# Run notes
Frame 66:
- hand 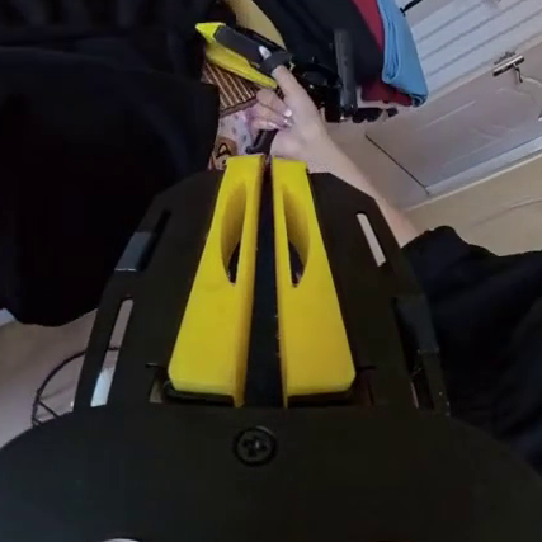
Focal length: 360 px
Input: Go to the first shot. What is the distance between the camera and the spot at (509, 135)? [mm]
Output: 1910 mm
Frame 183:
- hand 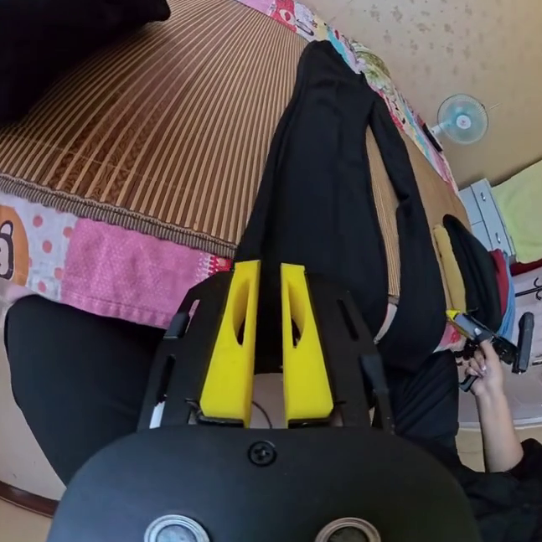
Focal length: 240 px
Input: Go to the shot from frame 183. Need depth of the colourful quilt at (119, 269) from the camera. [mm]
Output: 186 mm
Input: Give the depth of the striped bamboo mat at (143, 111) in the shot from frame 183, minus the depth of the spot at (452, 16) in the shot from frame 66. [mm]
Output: -1505 mm
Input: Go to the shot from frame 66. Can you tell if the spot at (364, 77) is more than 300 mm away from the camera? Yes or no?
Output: yes
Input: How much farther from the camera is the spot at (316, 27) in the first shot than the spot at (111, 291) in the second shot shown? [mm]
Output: 307 mm
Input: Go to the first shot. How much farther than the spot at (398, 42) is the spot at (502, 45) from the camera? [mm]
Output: 1123 mm
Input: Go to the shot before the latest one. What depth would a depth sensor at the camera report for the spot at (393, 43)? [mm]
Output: 584 mm
